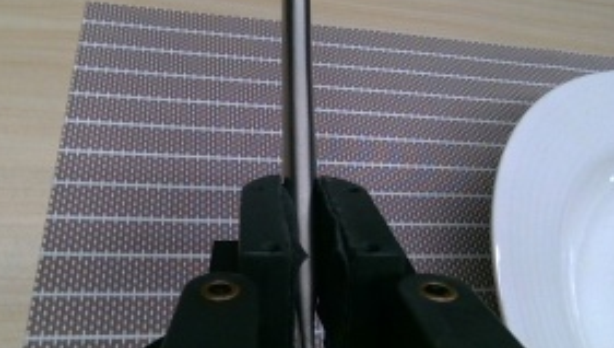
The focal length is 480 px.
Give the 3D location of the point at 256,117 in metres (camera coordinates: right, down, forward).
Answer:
(-0.020, -0.022, 0.187)

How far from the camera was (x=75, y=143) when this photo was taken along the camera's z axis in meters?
0.160

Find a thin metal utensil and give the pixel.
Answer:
(296,73)

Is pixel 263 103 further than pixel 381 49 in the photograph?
No

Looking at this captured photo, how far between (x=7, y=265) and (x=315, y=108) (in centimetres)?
12.6

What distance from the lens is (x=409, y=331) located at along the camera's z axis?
0.229 feet

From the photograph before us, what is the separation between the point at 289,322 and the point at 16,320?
0.094m

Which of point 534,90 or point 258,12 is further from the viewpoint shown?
point 534,90

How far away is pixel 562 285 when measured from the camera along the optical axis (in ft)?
0.497

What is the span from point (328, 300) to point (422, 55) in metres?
0.171

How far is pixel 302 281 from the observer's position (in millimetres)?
93

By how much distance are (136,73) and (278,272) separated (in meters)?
0.135

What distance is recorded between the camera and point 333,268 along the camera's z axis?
0.087m

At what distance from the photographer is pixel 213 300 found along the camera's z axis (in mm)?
67

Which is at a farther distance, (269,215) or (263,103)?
(263,103)

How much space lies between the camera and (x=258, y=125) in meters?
0.185

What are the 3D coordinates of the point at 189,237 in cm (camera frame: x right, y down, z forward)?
(-3.9, 2.1, 15.3)

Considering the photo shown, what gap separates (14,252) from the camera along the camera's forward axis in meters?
0.135
